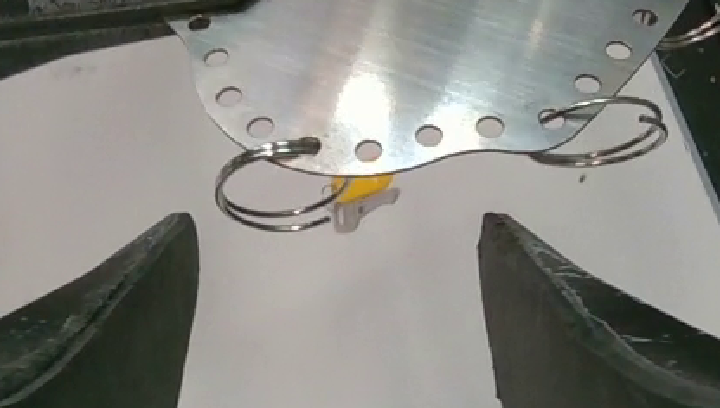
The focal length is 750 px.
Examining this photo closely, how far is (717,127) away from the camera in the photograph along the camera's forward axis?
0.347 metres

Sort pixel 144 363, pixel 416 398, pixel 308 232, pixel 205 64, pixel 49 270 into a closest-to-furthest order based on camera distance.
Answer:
pixel 144 363, pixel 205 64, pixel 416 398, pixel 308 232, pixel 49 270

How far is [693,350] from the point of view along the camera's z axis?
83 mm

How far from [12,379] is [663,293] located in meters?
0.329

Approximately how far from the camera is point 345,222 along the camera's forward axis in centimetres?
48.1

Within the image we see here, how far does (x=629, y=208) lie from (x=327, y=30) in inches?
10.76

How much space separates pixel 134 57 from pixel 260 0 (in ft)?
1.899

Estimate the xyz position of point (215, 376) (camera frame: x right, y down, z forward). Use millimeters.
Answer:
(-104, 123, 545)

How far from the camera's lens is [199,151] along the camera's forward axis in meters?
0.592

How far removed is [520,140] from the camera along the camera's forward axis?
0.116 meters

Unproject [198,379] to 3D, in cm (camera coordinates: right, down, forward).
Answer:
(-12.0, 12.9, 55.8)

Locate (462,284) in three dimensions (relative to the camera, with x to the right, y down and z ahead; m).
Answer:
(0.057, 0.044, 0.421)

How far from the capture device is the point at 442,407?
421 mm

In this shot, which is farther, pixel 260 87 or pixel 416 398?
pixel 416 398

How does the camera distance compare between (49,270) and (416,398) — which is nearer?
(416,398)

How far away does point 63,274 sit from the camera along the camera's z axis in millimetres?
704

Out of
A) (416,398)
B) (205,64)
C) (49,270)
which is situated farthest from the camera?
(49,270)

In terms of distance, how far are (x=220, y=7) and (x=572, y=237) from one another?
0.286 meters

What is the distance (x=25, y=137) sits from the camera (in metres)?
0.798

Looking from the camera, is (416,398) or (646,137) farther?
(416,398)

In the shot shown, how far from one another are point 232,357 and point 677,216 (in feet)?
1.048

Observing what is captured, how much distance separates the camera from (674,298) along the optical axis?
0.347 m

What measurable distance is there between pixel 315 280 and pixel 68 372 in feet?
1.357
